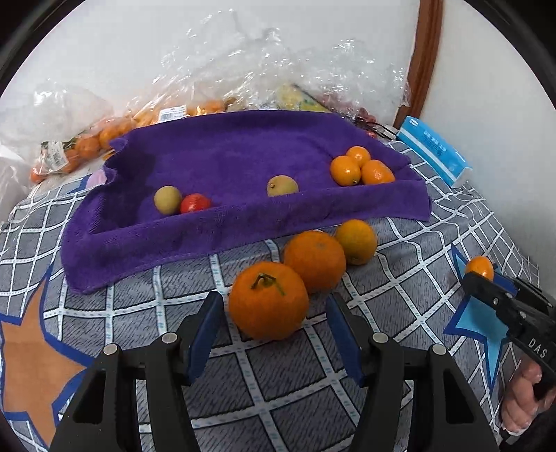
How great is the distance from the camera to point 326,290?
13.3cm

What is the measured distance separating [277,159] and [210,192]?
3.77 inches

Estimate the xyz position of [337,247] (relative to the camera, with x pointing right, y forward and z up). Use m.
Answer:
(0.040, 0.132, -0.003)

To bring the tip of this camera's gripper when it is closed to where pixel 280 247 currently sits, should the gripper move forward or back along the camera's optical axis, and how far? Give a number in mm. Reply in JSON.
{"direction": "forward", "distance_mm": 24}

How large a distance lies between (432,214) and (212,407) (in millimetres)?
290

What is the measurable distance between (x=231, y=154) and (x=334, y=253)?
17.9 cm

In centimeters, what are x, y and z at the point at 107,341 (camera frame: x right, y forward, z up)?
(-10.5, 9.3, -6.3)

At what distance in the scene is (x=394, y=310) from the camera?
133 millimetres

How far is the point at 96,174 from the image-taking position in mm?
200

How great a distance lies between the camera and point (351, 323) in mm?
83

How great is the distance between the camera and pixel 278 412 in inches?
3.30

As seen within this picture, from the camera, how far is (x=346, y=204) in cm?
16.5

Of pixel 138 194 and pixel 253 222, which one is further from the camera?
pixel 138 194

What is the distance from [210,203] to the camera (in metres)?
0.157

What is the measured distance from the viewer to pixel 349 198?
0.529 feet

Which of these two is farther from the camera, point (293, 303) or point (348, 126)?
point (348, 126)

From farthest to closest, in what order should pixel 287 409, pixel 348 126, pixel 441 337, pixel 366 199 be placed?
pixel 348 126
pixel 366 199
pixel 441 337
pixel 287 409

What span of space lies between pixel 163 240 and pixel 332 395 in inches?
5.40

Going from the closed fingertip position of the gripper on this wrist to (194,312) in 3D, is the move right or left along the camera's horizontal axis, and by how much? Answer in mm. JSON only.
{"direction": "left", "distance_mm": 49}

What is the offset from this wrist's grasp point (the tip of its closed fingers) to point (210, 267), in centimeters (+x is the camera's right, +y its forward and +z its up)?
(-4.3, 0.9, 1.8)

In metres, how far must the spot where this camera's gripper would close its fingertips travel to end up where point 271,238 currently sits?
0.045

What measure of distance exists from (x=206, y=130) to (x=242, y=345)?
0.870 ft

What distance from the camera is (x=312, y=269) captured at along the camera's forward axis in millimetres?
122

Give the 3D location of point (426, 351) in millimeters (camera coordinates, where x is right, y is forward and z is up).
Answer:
(63, 63, -45)

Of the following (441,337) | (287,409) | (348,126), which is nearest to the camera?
(287,409)

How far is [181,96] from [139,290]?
323 mm
